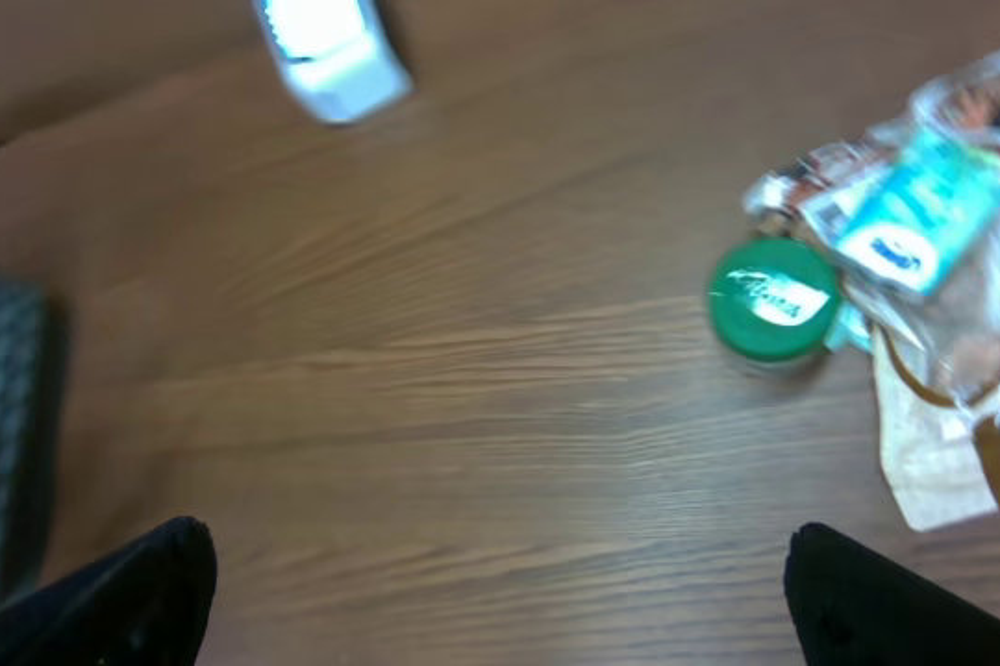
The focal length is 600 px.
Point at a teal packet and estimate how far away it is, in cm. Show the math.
Position in the image: (936, 204)
Edges: (877, 280), (976, 149)
Span in pixels = sqrt((976 - 877)^2 + (280 - 149)^2) = 164 px
Actual span ≈ 7.6 cm
Depth = focal length * actual span / span in pixels = 600 * 7.6 / 164 = 27.8 cm
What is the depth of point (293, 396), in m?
0.532
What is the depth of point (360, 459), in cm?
49.1
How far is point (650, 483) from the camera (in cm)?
39.6
